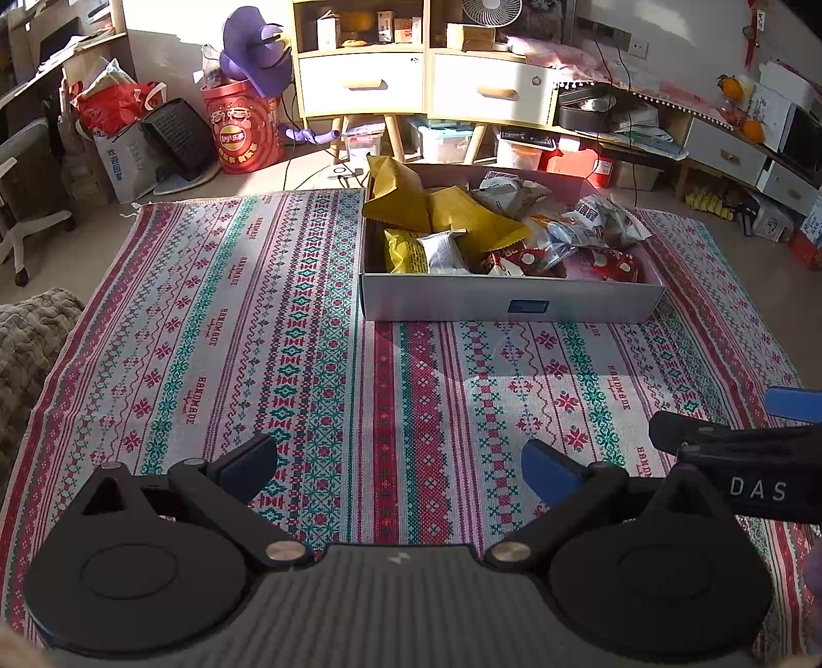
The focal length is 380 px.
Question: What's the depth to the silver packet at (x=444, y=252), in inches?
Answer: Around 10.7 inches.

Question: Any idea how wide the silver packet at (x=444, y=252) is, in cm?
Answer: Around 2.5 centimeters.

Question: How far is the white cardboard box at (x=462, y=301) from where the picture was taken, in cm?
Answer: Around 27.4 centimeters.

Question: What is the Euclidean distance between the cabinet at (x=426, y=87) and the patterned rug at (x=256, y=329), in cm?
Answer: Around 100.4 centimeters.

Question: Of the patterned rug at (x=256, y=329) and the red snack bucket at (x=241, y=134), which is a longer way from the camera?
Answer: The red snack bucket.

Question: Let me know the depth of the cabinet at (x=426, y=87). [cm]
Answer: Around 92.4 centimeters.

